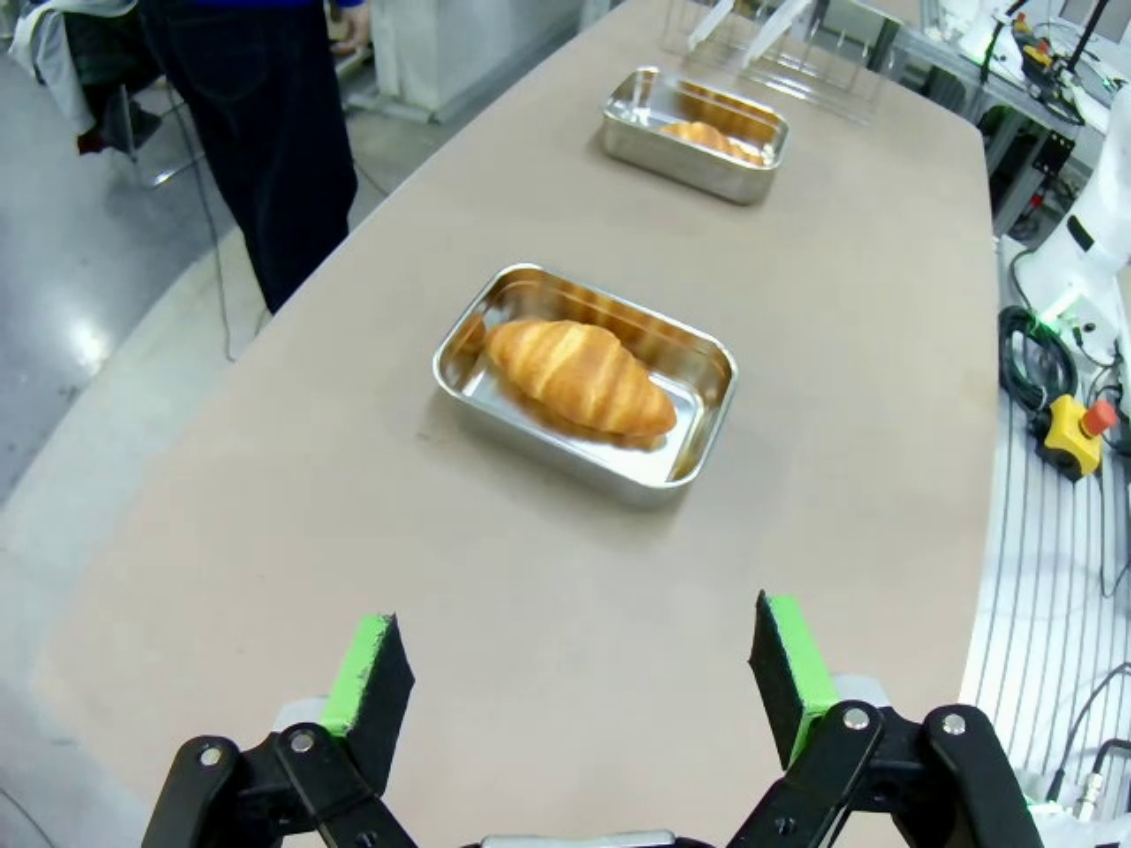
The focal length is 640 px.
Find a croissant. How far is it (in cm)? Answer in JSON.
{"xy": [571, 366], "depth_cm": 42.9}
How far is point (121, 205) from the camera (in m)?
1.754
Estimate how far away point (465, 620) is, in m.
0.377
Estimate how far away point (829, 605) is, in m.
0.403
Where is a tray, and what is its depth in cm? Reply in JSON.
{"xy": [690, 363], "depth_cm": 45.2}
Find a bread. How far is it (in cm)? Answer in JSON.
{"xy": [700, 133], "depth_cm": 58.4}
